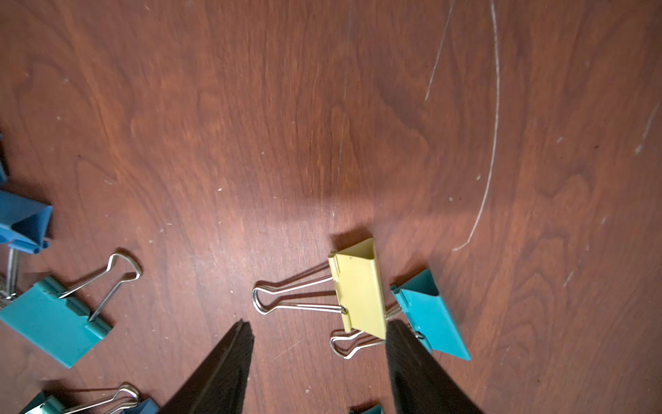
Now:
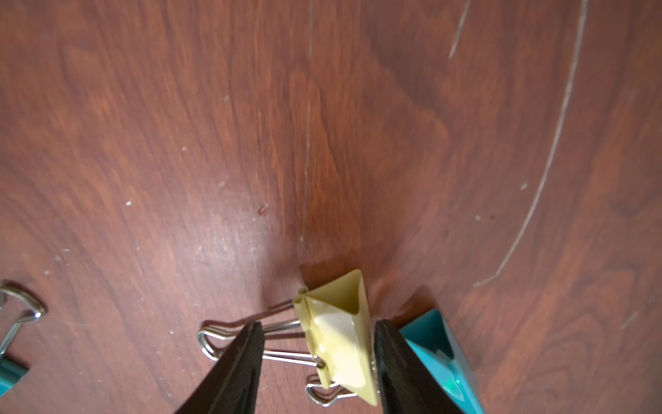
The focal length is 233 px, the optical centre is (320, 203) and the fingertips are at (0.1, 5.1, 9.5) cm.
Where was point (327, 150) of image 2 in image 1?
[353, 154]
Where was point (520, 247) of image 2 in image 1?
[481, 221]
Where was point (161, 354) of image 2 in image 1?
[220, 311]
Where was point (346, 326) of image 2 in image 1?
[366, 271]
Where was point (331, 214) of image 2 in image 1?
[354, 196]
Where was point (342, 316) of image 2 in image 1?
[362, 263]
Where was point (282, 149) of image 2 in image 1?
[324, 154]
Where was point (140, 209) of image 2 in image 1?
[226, 194]
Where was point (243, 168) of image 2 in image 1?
[299, 166]
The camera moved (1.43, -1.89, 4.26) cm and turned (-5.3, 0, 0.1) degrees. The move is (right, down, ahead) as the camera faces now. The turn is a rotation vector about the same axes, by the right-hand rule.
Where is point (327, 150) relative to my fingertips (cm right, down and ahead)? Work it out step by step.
In image 1: (353, 154)
Lens distortion: small
Without the rotation = (353, 154) rotated by (5.3, 0, -0.1) degrees = (354, 131)
Parallax in x = 354 − 327 = 27 px
Pixels from centre = 354 − 320 = 34 px
Depth = (focal length × move right − pixels from centre × move ahead) / parallax = (233 × 1.43 − 34 × 4.26) / 27 = (333.19 − 144.84) / 27 = 188.35 / 27 = 7.0 cm
Right of the camera = (x − centre x) × depth / focal length = (327 − 320) × 7.0 / 233 = 0.2 cm
Down from the camera = (y − centre y) × depth / focal length = (150 − 203) × 7.0 / 233 = -1.6 cm
From the fingertips = (right, down, depth) − fingertips = (0.2, -1.6, 7.0) − (0.1, 5.1, 9.5) = (0.1, -6.7, -2.5) cm
Between the fingers? no
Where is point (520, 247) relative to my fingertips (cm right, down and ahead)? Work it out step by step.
In image 1: (481, 221)
Lens distortion: small
Without the rotation = (481, 221) rotated by (5.3, 0, -0.1) degrees = (481, 199)
Parallax in y = 199 − 247 = -48 px
Pixels from centre = 199 − 203 = -4 px
Depth = (focal length × move down − pixels from centre × move ahead) / parallax = (233 × (-1.89) − (-4) × 4.26) / (-48) = (-440.37 − (-17.04)) / (-48) = -423.33 / (-48) = 8.8 cm
Right of the camera = (x − centre x) × depth / focal length = (520 − 320) × 8.8 / 233 = 7.6 cm
Down from the camera = (y − centre y) × depth / focal length = (247 − 203) × 8.8 / 233 = 1.7 cm
From the fingertips = (right, down, depth) − fingertips = (7.6, 1.7, 8.8) − (0.1, 5.1, 9.5) = (7.5, -3.4, -0.7) cm
Between the fingers? no
